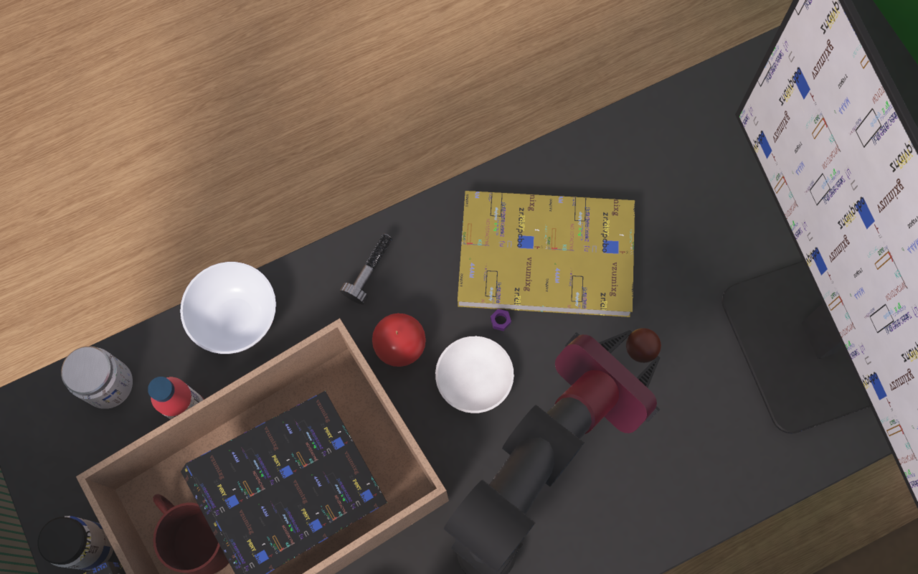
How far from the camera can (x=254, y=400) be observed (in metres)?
1.471

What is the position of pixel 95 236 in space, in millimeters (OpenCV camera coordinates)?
(-828, -115, 2477)

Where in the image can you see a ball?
(643, 345)

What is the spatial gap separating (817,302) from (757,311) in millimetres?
84

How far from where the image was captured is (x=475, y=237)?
1.534m

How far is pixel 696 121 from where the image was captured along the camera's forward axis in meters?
1.609

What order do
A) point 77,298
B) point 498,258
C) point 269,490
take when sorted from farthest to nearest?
1. point 77,298
2. point 498,258
3. point 269,490

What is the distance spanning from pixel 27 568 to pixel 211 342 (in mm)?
453

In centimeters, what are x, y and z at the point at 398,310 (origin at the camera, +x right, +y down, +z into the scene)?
(-8.5, 3.3, 153.2)

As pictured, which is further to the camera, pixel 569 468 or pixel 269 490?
pixel 569 468

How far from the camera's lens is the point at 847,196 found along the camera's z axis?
1.223 metres

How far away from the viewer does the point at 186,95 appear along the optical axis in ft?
8.456

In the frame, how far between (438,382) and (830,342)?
1.707ft

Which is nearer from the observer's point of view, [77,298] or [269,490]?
[269,490]

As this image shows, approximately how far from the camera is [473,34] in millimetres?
2612

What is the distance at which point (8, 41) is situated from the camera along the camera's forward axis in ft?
8.623

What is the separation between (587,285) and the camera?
4.955ft

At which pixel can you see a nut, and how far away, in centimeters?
(503,313), 151.6 centimeters

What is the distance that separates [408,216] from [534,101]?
1068 mm
